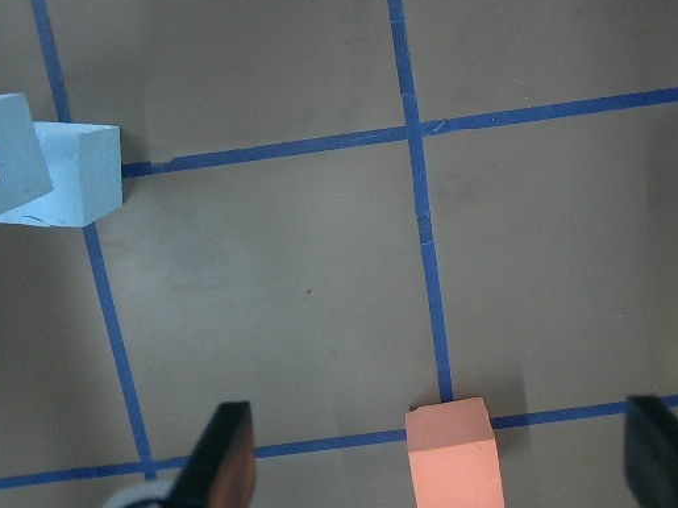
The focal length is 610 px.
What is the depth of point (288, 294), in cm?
46.1
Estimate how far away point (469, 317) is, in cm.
46.4
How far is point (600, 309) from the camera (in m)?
0.463
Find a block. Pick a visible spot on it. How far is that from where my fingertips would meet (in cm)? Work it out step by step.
Where the fingertips would meet: pixel (434, 412), depth ≈ 16.0 cm
Block: pixel (453, 452), depth ≈ 42.1 cm
Ahead = object depth - fingertip depth = 42.1 - 16.0 = 26.1 cm
Right of the fingertips ≈ 3.2 cm
Down from the fingertips ≈ 12.1 cm
Distance = √(ahead² + right² + down²) = √(26.1² + 3.2² + 12.1²) = 28.9 cm
